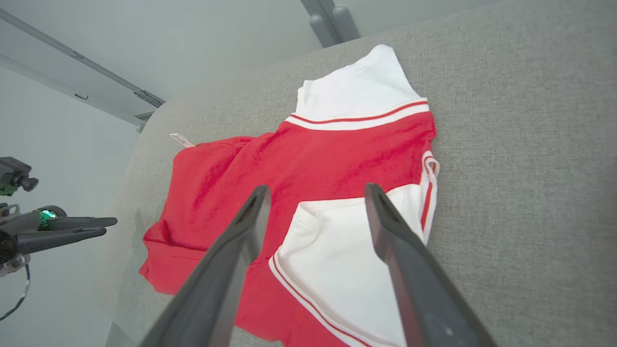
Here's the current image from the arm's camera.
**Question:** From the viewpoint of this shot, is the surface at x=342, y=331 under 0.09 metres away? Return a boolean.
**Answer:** false

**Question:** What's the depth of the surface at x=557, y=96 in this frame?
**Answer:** approximately 0.178 metres

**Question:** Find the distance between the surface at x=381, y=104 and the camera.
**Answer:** approximately 0.246 metres

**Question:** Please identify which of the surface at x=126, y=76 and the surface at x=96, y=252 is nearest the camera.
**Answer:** the surface at x=96, y=252

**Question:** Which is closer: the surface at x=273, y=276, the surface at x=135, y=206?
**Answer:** the surface at x=273, y=276

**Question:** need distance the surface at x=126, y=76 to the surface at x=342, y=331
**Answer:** approximately 1.359 metres

